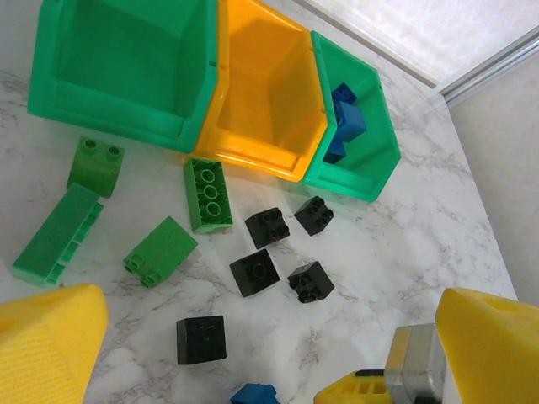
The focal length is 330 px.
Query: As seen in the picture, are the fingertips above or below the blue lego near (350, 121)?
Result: Below.
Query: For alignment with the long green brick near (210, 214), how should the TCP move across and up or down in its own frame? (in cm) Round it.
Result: Left 6 cm; down 8 cm.
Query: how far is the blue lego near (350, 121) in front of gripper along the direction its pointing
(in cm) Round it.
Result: Around 31 cm.
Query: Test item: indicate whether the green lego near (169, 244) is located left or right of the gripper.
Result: Left.
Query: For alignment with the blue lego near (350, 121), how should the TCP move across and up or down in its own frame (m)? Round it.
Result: Right 0.09 m; down 0.04 m.
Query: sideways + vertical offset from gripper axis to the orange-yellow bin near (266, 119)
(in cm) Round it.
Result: Left 1 cm; down 4 cm.
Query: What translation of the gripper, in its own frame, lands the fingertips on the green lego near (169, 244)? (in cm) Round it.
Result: Left 8 cm; down 7 cm; forward 13 cm.
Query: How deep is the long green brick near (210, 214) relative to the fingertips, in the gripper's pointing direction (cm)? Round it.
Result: Around 18 cm.
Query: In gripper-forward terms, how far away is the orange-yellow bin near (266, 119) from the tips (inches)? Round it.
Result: Around 13 in.
